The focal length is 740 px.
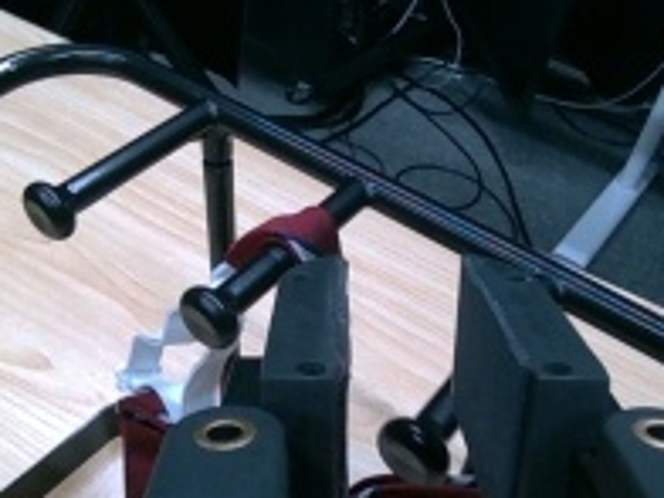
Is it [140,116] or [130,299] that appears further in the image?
[140,116]

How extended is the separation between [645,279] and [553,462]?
1468 millimetres

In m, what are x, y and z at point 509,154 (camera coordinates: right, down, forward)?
(0.414, -0.219, 1.725)

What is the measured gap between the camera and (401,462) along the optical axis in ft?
0.312

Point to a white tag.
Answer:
(167, 354)

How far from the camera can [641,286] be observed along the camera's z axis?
140.9 cm

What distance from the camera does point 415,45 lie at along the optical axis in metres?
1.870

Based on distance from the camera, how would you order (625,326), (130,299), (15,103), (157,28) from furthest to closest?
(157,28) → (15,103) → (130,299) → (625,326)

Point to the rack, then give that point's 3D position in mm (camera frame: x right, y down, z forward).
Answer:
(133, 69), at (-50, -45, 189)

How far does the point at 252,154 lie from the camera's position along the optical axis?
1.631ft

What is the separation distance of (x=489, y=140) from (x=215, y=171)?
5.300 feet

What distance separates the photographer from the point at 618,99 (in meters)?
1.795

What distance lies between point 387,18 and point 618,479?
185.6cm

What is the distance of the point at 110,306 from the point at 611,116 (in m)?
1.683

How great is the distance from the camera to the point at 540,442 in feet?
0.247

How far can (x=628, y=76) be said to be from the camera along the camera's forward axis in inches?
71.39

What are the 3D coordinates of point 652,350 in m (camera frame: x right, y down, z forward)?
(0.060, 0.019, 0.135)

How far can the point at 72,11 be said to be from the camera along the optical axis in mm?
1435

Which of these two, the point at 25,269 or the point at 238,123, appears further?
the point at 25,269
